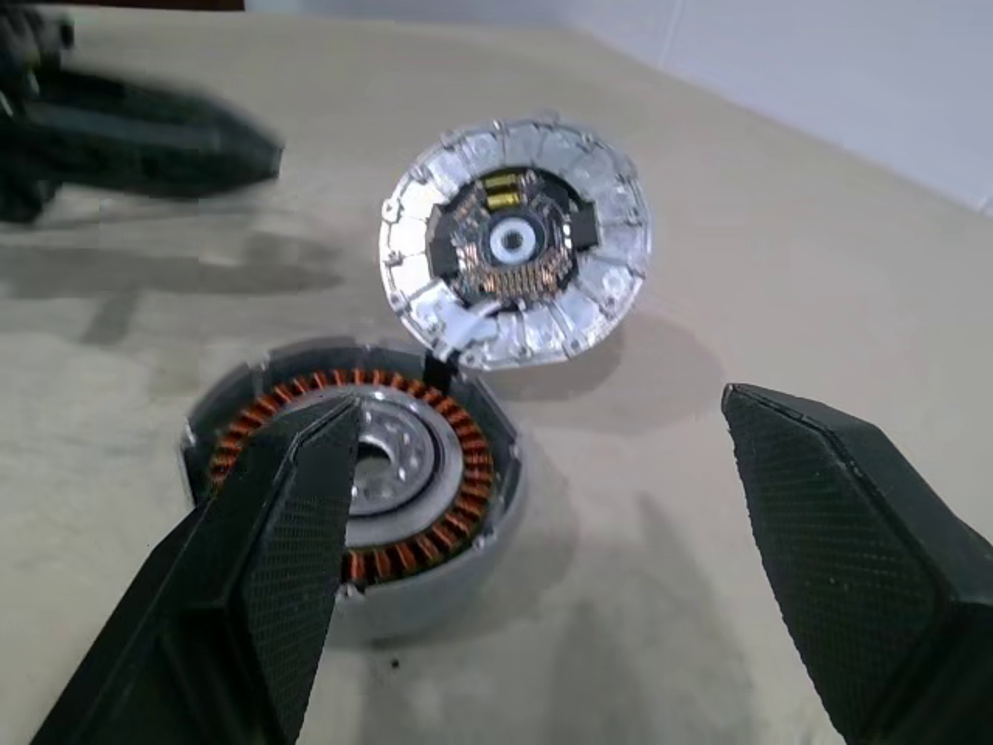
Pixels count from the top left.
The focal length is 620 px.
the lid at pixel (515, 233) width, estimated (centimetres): 9.1
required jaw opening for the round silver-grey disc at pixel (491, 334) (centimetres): 9.1
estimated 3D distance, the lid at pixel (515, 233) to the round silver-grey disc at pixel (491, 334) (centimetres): 3.8
